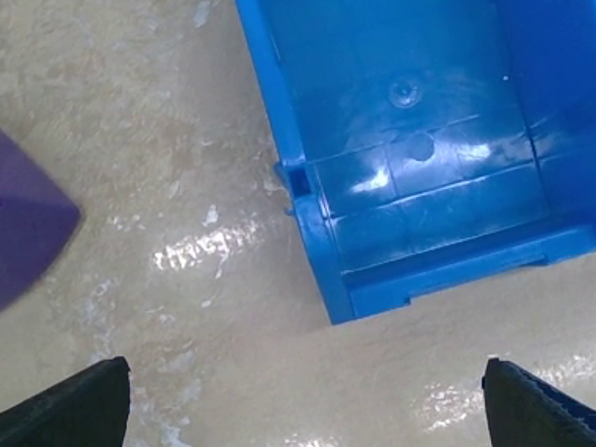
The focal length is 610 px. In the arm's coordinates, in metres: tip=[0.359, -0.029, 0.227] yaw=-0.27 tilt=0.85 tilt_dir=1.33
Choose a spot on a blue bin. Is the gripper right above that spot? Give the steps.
Blue bin: at (513, 77)
Going straight down, the gripper lands at: (325, 320)
Error right in the picture ≈ 0.106 m
Error up in the picture ≈ 0.137 m
Picture right, in the arm's axes = (cos(yaw), sin(yaw)) = (cos(-0.27), sin(-0.27)) = (0.964, -0.267)
Picture up, in the arm's axes = (-sin(yaw), cos(yaw)) = (0.267, 0.964)
Move = error right × picture right + error up × picture up = 0.106 × (0.964, -0.267) + 0.137 × (0.267, 0.964) = (0.139, 0.104) m
Goal = tip + move = (0.359, -0.029) + (0.139, 0.104) = (0.498, 0.075) m
Length of the move = √(0.139² + 0.104²) = 0.174 m
Lined up (within 0.02 m)? 0.174 ≥ 0.02, so no
